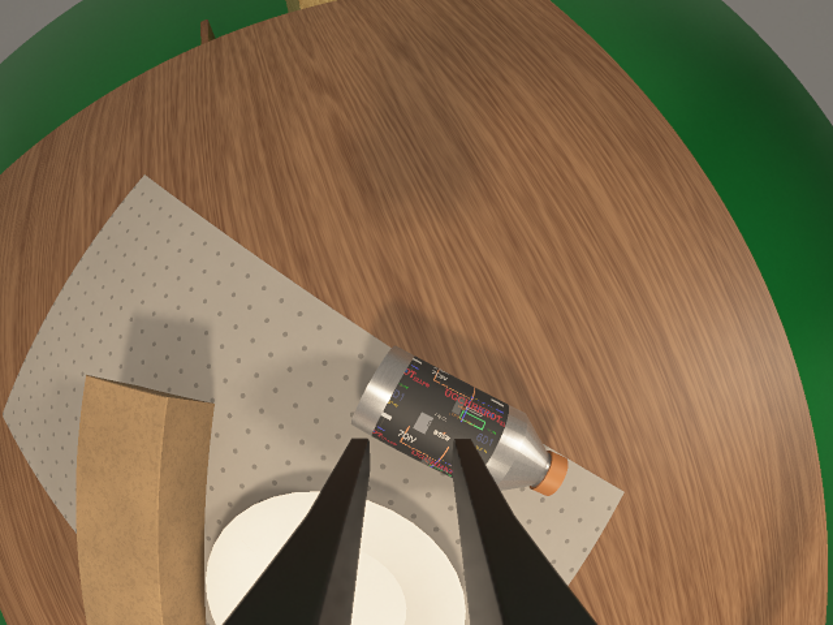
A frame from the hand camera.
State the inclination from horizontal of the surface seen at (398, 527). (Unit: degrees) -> 15
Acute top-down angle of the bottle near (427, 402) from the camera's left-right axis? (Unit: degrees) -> 28
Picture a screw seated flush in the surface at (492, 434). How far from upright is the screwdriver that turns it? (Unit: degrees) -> 11
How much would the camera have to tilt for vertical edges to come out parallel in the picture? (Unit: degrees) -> 74
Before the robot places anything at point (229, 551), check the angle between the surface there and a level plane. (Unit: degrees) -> 16
